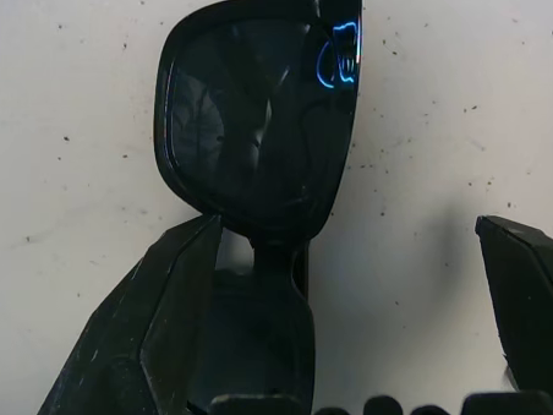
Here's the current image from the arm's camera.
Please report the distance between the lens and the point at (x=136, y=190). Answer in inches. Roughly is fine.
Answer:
5 in
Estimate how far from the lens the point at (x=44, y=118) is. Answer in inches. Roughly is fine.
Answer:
5 in
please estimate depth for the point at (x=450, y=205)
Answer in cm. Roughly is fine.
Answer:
15 cm
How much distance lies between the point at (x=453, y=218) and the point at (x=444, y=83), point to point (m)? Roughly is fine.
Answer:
0.04 m
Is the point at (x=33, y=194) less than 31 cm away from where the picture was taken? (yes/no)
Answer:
yes
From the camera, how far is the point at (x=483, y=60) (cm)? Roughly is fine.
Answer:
13 cm
